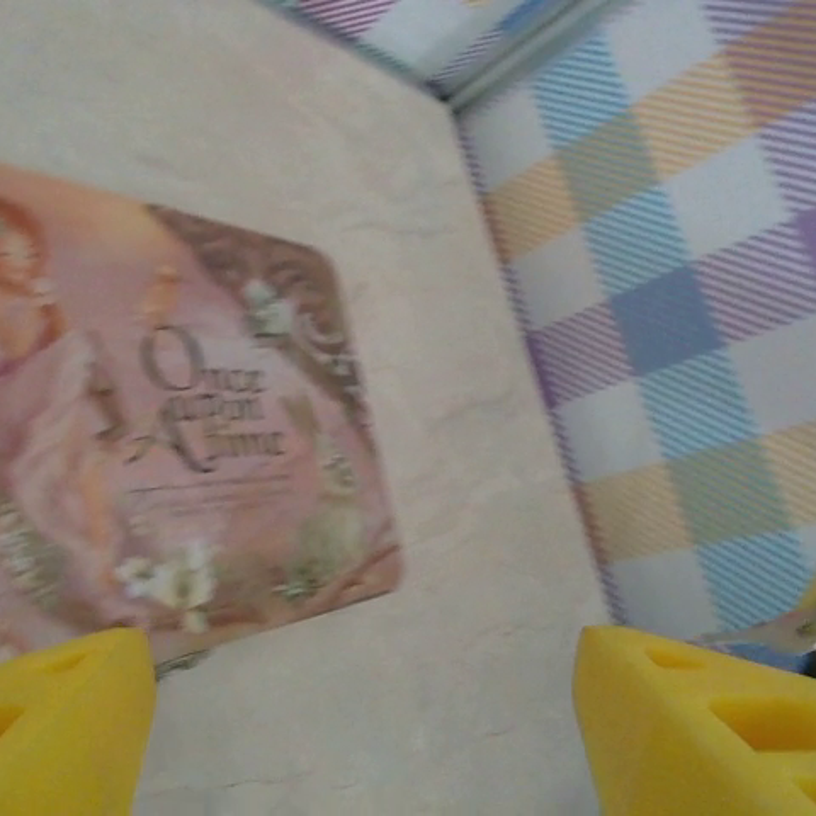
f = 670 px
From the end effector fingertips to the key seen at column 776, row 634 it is fifteen centimetres.
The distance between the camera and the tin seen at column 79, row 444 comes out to twenty-two centimetres.
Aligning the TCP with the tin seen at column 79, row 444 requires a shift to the left.
